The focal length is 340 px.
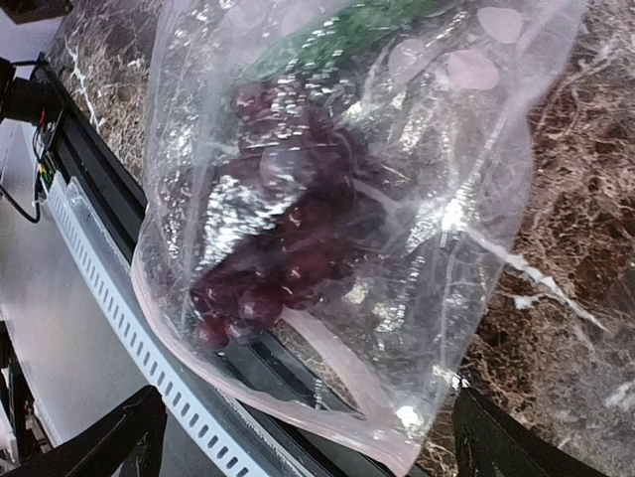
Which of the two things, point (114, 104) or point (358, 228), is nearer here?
point (358, 228)

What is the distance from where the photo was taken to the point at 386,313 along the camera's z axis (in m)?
0.16

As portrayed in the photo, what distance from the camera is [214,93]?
0.21 m

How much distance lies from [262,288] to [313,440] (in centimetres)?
10.3

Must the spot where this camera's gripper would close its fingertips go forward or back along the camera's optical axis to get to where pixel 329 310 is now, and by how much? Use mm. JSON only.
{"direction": "forward", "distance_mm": 76}

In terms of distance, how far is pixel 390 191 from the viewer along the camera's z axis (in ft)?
0.53

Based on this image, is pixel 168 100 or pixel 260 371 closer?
pixel 260 371

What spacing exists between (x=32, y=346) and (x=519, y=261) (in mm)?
624

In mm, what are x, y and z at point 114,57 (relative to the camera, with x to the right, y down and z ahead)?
(-209, -196, 290)

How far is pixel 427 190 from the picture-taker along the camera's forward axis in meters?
0.15

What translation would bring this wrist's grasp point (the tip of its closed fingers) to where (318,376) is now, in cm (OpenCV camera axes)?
(0.6, 2.5, 8.7)

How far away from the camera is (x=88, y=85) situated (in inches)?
12.37

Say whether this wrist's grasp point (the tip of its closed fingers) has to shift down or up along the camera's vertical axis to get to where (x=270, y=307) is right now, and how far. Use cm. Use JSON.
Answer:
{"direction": "up", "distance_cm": 1.9}

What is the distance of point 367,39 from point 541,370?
0.19 meters

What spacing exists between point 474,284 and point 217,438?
202mm

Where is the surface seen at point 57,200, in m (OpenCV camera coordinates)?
(-0.306, -0.047, 0.334)

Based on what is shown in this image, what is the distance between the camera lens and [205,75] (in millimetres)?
217

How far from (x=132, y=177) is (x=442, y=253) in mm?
245

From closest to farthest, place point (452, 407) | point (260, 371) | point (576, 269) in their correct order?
point (576, 269)
point (452, 407)
point (260, 371)

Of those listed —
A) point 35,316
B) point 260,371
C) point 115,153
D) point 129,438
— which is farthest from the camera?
point 35,316

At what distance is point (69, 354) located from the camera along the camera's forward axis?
0.33 m

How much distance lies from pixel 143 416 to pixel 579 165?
0.644 ft

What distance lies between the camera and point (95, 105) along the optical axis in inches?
11.84

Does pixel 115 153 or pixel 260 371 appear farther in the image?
pixel 115 153

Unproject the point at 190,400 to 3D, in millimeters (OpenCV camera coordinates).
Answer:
(-88, 121, 225)

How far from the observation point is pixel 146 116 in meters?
0.25

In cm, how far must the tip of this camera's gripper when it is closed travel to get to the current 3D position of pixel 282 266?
7.6
